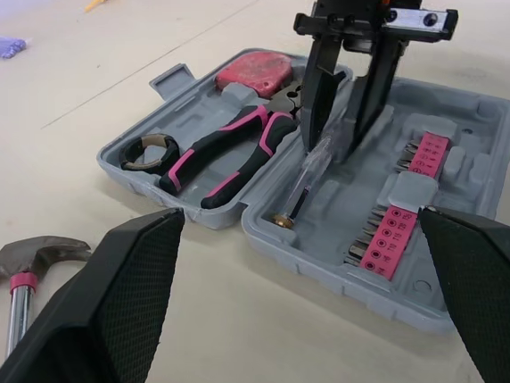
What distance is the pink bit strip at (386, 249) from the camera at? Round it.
17cm

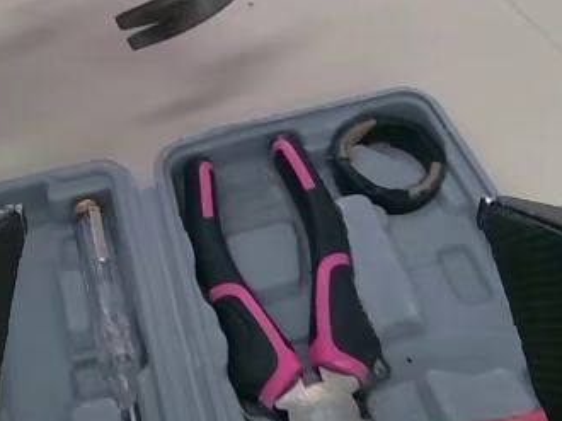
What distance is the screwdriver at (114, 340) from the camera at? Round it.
23cm

